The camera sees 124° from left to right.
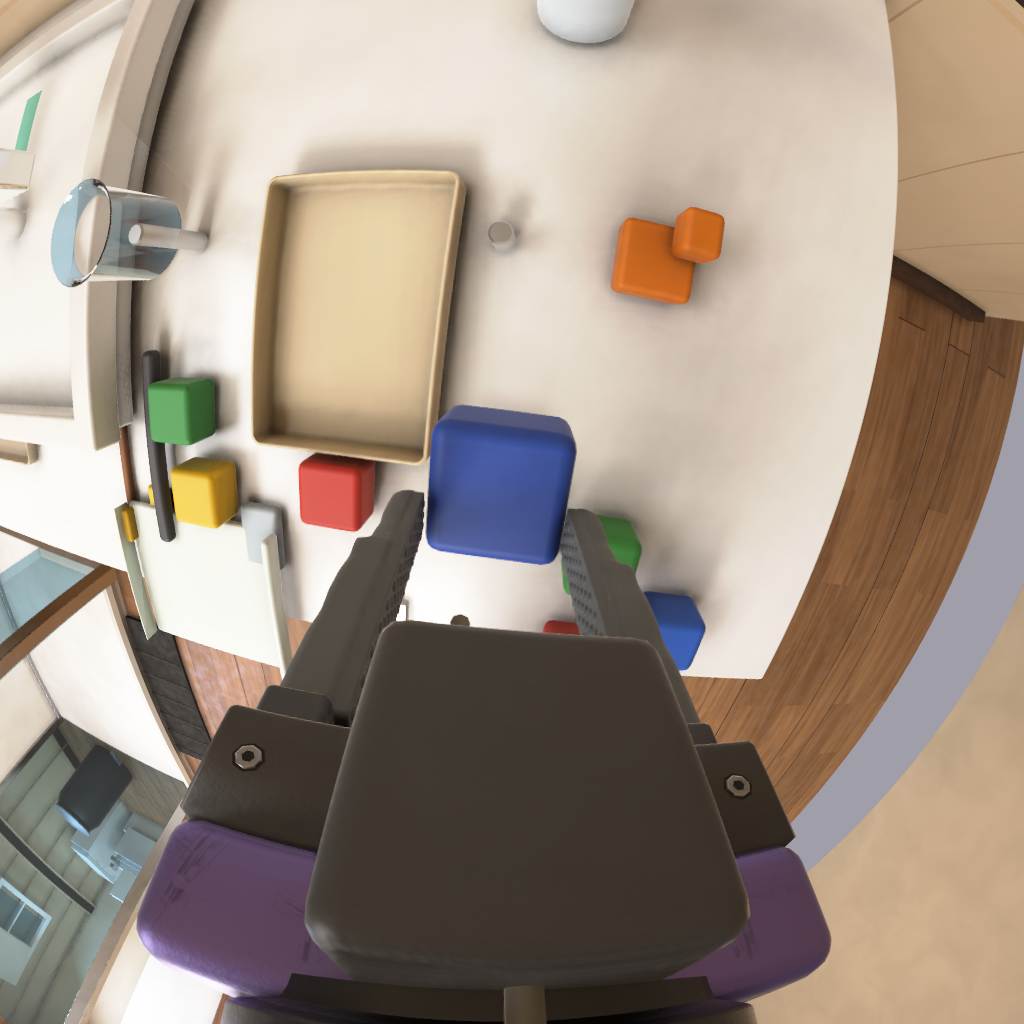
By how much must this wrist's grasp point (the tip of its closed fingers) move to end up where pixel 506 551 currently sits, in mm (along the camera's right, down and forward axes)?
(4, 11, 0)

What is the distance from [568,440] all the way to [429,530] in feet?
0.193

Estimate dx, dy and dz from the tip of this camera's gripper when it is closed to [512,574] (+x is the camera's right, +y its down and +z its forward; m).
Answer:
(0.007, 0.047, 0.212)

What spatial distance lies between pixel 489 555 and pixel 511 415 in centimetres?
5.2

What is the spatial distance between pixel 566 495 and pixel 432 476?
0.153 ft

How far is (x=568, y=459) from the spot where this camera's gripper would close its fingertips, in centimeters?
3.5

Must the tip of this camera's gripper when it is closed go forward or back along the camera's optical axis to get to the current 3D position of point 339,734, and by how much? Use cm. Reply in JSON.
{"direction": "back", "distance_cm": 11.2}

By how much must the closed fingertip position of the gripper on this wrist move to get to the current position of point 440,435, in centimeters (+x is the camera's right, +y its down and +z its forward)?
(-1.7, -2.9, -1.4)

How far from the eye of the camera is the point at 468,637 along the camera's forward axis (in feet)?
0.157

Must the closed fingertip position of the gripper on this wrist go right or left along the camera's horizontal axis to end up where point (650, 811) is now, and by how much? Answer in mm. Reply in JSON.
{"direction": "right", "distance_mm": 17}

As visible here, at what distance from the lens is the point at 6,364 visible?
0.942 ft

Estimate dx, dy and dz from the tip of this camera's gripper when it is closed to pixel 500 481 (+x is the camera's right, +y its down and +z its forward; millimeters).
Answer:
(3, -13, -10)

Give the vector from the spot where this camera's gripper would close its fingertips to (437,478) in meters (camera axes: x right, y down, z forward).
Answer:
(-0.019, -0.015, -0.009)

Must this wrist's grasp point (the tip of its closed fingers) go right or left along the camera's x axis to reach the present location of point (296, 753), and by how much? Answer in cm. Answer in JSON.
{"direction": "left", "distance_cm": 2.2}

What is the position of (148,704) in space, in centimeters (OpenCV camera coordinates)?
(-176.9, 93.7, 169.7)

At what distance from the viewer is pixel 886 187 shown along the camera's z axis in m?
0.234

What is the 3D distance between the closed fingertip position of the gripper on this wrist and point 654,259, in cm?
20.7

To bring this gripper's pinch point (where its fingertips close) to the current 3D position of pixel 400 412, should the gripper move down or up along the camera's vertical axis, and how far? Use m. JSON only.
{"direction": "up", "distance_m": 0.075}

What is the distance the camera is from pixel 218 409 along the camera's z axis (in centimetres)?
33.9

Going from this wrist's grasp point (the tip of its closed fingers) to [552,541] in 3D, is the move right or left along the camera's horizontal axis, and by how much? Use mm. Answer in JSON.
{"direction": "right", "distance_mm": 21}
